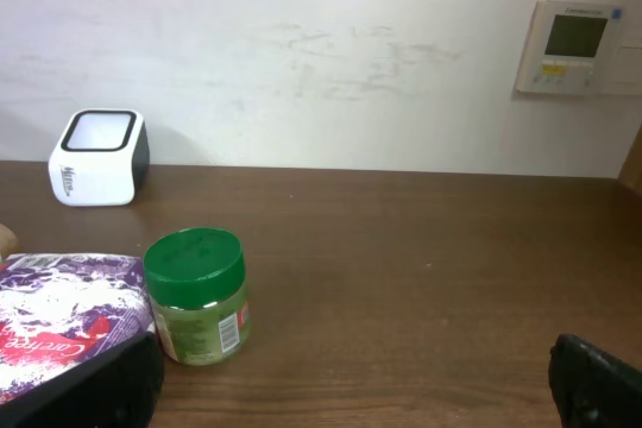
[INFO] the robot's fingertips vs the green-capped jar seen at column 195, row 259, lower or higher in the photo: lower
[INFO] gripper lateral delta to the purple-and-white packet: left 19 centimetres
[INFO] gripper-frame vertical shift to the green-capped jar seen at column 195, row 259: down 7 centimetres
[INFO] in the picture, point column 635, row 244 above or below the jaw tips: above
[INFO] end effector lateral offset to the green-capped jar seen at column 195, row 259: left 11 centimetres
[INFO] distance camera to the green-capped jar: 27 centimetres
